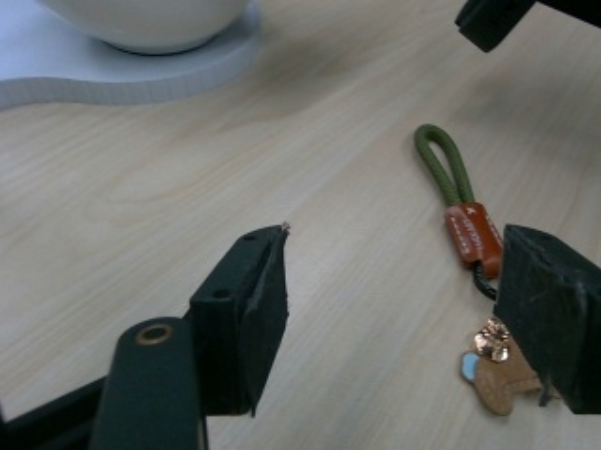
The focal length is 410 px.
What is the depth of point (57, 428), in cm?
6.0
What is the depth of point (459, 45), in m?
0.333
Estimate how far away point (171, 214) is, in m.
0.193
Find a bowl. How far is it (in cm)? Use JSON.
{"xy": [149, 27], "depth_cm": 20.9}
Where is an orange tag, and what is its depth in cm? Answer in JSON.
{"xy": [472, 229], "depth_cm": 20.0}
